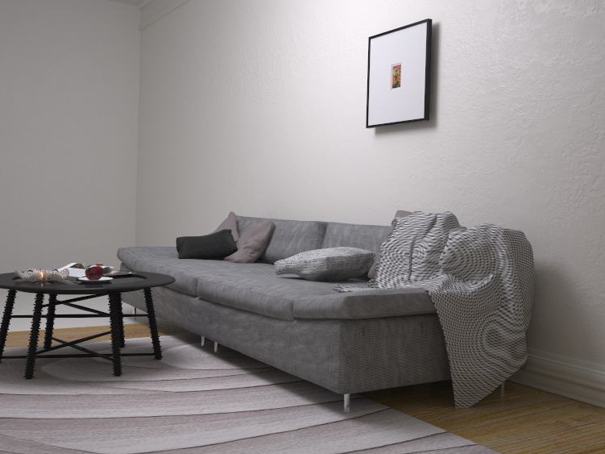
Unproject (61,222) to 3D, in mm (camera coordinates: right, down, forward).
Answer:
(-2759, -57, 8279)

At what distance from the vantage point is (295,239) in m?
4.64

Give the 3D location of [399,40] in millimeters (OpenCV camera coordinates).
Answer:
(576, -1110, 4221)

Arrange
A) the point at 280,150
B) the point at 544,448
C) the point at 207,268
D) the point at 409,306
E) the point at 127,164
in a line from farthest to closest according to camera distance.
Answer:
the point at 127,164, the point at 280,150, the point at 207,268, the point at 409,306, the point at 544,448

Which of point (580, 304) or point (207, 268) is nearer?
point (580, 304)

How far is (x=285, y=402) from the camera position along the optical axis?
3015 millimetres

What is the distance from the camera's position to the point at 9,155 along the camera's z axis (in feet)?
26.1

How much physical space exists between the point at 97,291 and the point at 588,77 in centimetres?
247

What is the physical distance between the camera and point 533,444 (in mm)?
2566

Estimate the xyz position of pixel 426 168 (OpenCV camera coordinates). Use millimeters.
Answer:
(717, -336, 4100)

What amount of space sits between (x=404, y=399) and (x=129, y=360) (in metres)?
1.49

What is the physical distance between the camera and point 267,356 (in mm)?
3304

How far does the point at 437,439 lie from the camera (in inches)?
101

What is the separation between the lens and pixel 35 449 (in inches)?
94.6

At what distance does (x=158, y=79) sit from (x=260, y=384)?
5.51 metres

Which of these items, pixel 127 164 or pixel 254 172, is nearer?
pixel 254 172

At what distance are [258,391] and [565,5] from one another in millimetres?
2257

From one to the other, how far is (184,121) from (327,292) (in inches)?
178

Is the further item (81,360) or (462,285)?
(81,360)

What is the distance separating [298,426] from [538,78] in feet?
6.53

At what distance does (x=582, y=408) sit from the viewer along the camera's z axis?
120 inches

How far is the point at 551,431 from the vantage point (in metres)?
2.73

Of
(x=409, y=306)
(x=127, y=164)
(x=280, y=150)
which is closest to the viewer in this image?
(x=409, y=306)
